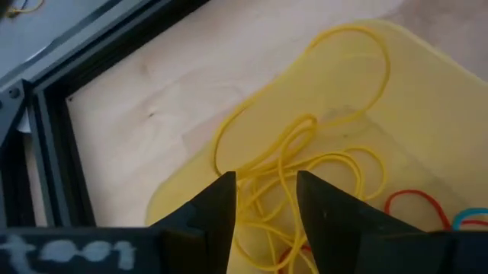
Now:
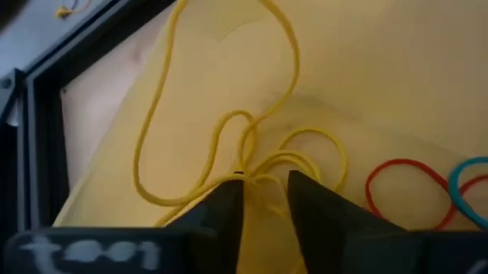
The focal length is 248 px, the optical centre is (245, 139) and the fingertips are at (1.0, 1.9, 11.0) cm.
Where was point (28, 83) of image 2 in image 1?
[38, 93]
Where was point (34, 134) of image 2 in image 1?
[52, 138]
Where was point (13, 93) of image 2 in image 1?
[23, 102]
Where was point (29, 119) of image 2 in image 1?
[44, 125]
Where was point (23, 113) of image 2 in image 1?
[35, 120]
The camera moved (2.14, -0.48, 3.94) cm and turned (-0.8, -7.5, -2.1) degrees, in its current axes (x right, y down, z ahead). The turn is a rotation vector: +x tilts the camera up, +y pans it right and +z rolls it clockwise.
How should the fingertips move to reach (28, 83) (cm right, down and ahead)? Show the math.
Same point in image 1: (38, 93)
Lens distortion: small
Corrected for the turn = (38, 93) rotated by (0.8, 7.5, 2.1) degrees = (89, 87)
Parallax in x = 89 - 28 = 61 px
Pixels from centre = 89 - 245 = -156 px
Depth = (focal length × move right - pixels from centre × move ahead) / parallax = (248 × 2.14 - (-156) × 3.94) / 61 = (530.72 - (-614.64)) / 61 = 1145.36 / 61 = 18.8 cm
Right of the camera ≈ -16.7 cm
Down from the camera ≈ -4.4 cm
From the fingertips = (right, down, depth) - fingertips = (-16.7, -4.4, 18.8) - (1.0, 1.9, 11.0) = (-17.7, -6.3, 7.8) cm
Between the fingers? no
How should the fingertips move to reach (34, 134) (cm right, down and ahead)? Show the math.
Same point in image 1: (52, 138)
Lens distortion: small
Corrected for the turn = (52, 138) rotated by (0.8, 7.5, 2.1) degrees = (100, 129)
Parallax in x = 100 - 34 = 66 px
Pixels from centre = 100 - 245 = -145 px
Depth = (focal length × move right - pixels from centre × move ahead) / parallax = (248 × 2.14 - (-145) × 3.94) / 66 = (530.72 - (-571.3)) / 66 = 1102.02 / 66 = 16.7 cm
Right of the camera ≈ -14.4 cm
Down from the camera ≈ -0.4 cm
From the fingertips = (right, down, depth) - fingertips = (-14.4, -0.4, 16.7) - (1.0, 1.9, 11.0) = (-15.4, -2.3, 5.7) cm
Between the fingers? no
